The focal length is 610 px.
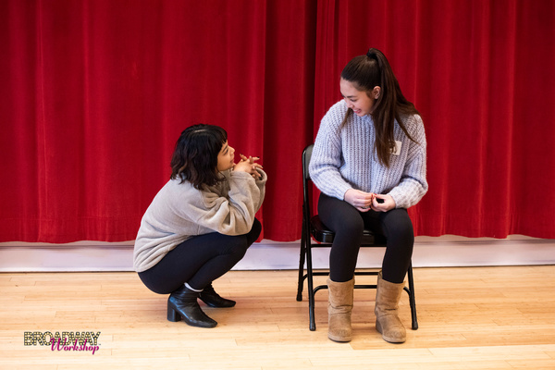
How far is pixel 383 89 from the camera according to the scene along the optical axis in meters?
2.30

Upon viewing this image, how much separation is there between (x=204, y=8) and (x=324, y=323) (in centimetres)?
160

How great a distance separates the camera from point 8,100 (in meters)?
2.93

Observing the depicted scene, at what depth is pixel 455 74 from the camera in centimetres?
323

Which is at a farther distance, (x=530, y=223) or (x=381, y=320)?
(x=530, y=223)

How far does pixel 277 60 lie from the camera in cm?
309

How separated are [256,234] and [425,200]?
3.76ft

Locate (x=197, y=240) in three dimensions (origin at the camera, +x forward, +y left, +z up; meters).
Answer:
(2.37, 0.31, -0.21)

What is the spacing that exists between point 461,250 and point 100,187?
1.98 meters

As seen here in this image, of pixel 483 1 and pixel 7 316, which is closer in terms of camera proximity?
pixel 7 316

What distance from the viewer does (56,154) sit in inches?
117

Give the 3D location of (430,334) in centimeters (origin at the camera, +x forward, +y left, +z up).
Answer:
(238, -59, -58)

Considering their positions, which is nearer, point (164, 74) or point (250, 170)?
point (250, 170)

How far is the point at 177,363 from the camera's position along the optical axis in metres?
2.07

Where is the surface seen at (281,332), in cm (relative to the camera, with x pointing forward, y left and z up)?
(238, -2, -57)

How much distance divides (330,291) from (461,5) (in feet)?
5.79

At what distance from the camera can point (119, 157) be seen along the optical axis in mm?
3020

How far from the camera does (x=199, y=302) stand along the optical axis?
272cm

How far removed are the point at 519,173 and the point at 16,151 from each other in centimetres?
261

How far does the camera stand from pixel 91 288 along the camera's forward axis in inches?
113

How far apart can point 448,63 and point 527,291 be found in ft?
3.98
